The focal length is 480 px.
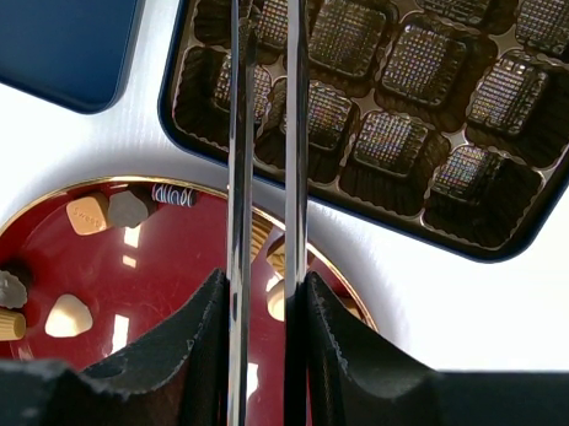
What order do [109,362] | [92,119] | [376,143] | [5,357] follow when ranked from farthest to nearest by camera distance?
[5,357] → [92,119] → [376,143] → [109,362]

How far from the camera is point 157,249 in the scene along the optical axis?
1.024 feet

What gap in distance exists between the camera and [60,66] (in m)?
0.282

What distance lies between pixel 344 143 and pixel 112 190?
144 mm

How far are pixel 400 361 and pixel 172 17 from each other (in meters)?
0.239

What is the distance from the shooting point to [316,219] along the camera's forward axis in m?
0.290

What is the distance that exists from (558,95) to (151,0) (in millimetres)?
211

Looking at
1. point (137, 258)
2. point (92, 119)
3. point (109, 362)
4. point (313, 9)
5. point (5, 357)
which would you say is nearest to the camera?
point (109, 362)

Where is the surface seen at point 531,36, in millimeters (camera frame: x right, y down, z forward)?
(119, -86, 234)

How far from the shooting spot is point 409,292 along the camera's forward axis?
0.975 ft

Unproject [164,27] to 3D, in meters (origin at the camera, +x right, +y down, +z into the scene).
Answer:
(-0.067, -0.102, 0.265)

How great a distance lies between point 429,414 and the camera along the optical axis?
0.036 m

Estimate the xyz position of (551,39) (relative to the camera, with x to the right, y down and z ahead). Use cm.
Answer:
(12.8, -8.3, 23.3)

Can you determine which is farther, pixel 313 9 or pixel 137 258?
pixel 137 258

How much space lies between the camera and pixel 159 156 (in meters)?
0.293

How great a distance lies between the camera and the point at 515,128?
0.813 feet

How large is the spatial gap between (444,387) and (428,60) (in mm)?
237

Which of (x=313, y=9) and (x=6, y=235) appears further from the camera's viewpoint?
(x=6, y=235)

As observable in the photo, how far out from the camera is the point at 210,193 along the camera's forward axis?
273 millimetres

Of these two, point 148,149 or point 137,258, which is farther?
point 137,258

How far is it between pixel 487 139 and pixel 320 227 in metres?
0.105

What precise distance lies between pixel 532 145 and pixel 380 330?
146 millimetres

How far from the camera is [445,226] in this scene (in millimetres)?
235
